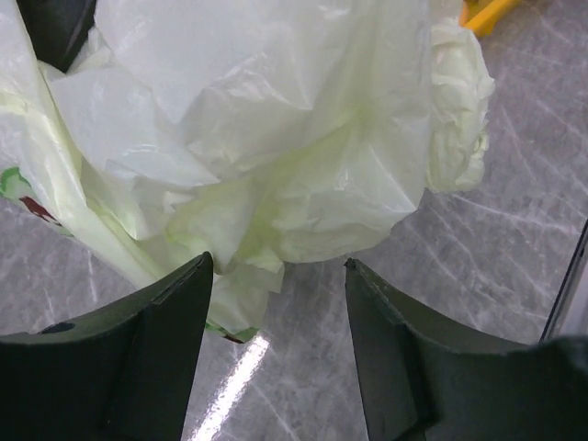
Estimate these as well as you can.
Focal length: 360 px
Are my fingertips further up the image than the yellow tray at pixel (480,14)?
no
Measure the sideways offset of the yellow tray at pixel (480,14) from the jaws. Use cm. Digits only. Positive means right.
19.0
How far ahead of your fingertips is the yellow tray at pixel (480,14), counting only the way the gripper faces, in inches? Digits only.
12.2
